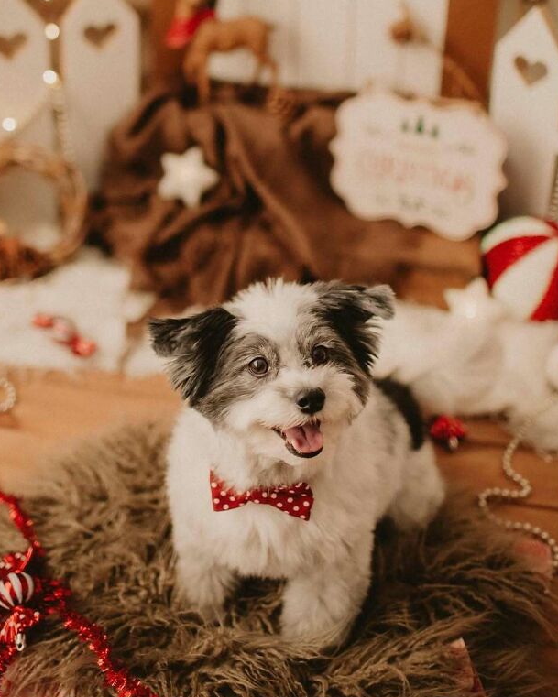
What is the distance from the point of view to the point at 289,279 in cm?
245

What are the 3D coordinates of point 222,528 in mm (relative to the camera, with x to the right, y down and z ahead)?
(-104, 329, 1400)

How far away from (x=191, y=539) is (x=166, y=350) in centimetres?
44

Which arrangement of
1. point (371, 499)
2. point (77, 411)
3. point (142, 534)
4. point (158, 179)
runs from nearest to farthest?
point (371, 499)
point (142, 534)
point (77, 411)
point (158, 179)

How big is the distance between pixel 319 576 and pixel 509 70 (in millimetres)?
1763

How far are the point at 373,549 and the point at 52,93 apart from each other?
199cm

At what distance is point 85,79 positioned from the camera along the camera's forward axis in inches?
106

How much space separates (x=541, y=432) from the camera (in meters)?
2.09

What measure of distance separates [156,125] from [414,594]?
1821mm

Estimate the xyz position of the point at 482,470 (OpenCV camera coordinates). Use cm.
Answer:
(54, 32, 202)

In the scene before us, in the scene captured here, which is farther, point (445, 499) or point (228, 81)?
point (228, 81)

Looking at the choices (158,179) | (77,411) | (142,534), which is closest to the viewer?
(142,534)

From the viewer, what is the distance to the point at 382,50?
2.61 metres

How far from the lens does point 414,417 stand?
1.68 metres

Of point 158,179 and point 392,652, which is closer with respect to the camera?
point 392,652

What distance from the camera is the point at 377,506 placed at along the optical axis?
1.48m

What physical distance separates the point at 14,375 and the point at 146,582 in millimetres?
922

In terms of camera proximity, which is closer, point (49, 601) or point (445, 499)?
point (49, 601)

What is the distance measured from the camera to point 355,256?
2.47m

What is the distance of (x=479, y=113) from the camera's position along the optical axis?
7.67 feet

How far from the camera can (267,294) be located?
50.4 inches

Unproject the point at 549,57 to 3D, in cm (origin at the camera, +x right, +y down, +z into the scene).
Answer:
(83, -90, 234)

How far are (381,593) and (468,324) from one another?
1023 mm
